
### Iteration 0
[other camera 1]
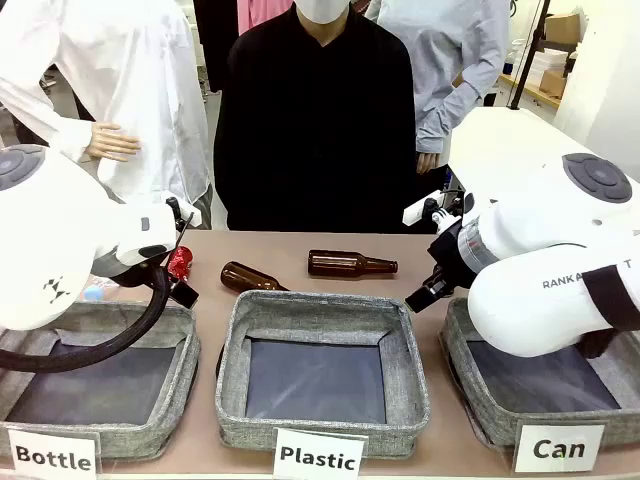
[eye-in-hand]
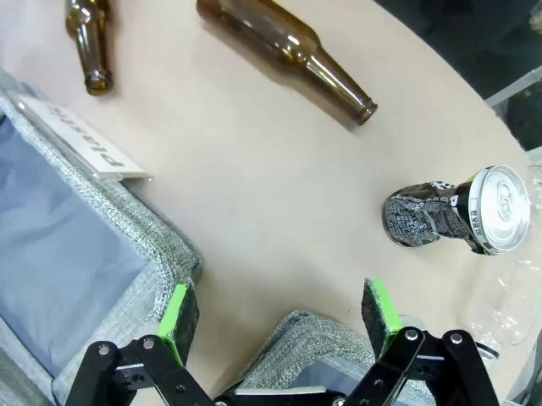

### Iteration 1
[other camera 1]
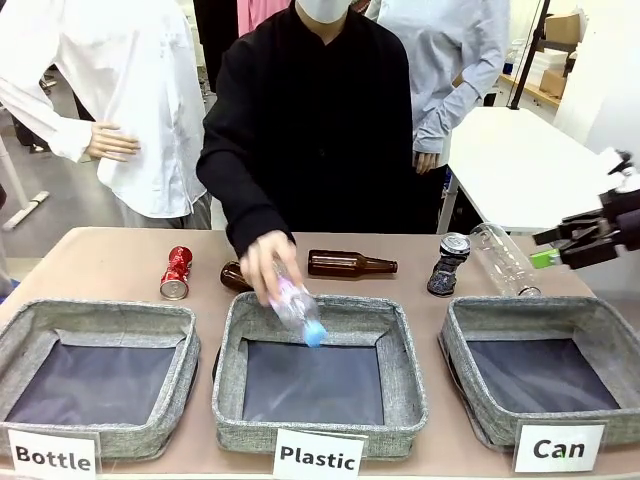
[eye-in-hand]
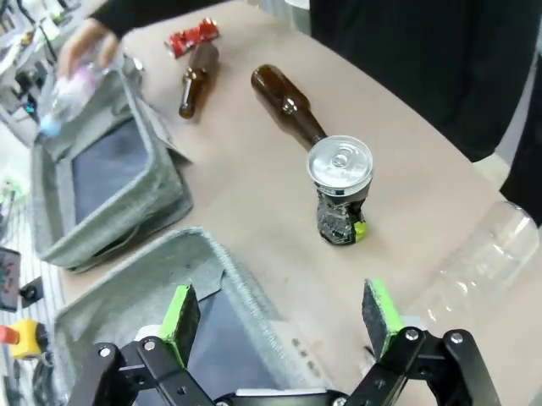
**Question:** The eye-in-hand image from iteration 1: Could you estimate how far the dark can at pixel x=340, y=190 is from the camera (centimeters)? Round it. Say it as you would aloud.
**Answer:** twenty-four centimetres

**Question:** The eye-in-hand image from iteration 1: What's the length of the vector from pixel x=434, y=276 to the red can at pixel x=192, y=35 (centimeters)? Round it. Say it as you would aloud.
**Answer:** sixty-seven centimetres

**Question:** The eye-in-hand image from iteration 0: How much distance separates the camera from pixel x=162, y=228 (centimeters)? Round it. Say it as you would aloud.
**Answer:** twenty centimetres

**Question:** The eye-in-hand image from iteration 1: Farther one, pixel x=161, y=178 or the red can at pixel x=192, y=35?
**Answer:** the red can at pixel x=192, y=35

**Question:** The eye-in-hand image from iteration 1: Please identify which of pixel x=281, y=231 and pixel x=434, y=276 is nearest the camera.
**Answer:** pixel x=434, y=276

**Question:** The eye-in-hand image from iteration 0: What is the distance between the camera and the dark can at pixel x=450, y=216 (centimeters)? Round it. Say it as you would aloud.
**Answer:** nineteen centimetres

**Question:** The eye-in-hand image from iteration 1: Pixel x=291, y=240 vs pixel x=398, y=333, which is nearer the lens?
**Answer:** pixel x=398, y=333

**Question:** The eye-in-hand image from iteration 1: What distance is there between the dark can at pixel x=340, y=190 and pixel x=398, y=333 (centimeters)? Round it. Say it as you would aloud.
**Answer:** sixteen centimetres

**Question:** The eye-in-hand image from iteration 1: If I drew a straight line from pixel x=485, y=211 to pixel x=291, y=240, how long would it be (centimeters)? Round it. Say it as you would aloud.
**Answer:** twenty-six centimetres

